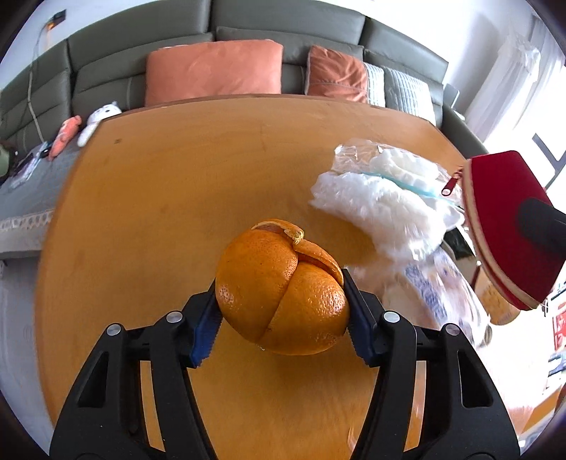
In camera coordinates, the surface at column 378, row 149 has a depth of 22 centimetres.
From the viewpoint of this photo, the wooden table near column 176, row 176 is 20 centimetres away.
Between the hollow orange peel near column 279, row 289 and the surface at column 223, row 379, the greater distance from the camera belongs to the surface at column 223, row 379.
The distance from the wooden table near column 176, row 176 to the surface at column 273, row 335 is 18 centimetres.
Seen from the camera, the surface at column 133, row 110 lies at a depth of 26 centimetres.
